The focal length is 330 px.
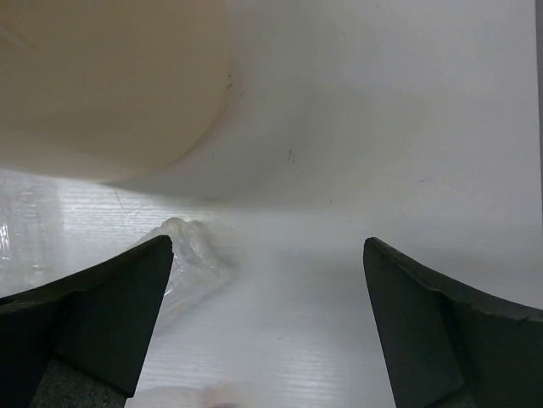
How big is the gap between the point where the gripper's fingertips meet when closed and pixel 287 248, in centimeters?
14.7

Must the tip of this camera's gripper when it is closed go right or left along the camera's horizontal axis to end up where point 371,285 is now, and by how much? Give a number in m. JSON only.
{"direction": "right", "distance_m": 0.044}

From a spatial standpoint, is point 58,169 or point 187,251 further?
point 187,251

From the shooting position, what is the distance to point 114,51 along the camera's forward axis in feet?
0.41

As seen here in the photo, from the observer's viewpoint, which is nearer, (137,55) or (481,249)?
(137,55)

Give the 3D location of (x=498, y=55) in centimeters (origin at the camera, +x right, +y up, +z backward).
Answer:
(21.1, 14.0, -31.7)

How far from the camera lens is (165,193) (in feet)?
0.97

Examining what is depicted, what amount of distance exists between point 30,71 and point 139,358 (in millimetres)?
103

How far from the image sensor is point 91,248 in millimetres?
291

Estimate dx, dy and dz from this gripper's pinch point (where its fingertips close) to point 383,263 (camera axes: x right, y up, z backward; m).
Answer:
(0.044, -0.003, 0.029)

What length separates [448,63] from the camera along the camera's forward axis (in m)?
0.32

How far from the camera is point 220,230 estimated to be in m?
0.29

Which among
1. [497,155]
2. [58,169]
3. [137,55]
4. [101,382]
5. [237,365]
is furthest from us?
[497,155]

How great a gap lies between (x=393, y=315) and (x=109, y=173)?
226mm

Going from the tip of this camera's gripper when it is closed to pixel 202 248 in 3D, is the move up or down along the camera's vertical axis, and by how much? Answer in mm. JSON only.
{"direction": "down", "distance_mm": 22}

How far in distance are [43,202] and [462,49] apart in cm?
41.4

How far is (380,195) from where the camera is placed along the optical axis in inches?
11.83

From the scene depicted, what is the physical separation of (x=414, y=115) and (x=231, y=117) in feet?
0.56

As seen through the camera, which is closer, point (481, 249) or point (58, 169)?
point (58, 169)

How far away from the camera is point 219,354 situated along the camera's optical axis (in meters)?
0.28

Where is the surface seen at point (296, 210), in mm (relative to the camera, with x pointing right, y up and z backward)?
(16, -8, -298)

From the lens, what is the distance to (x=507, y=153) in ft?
1.01

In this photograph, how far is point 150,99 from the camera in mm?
173

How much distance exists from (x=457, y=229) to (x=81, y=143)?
0.981 feet

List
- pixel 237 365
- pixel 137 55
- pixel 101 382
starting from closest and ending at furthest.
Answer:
pixel 101 382
pixel 137 55
pixel 237 365

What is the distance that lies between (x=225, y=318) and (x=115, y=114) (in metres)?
0.19

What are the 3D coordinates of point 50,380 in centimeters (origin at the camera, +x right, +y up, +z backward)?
(-5.1, -4.0, -7.3)
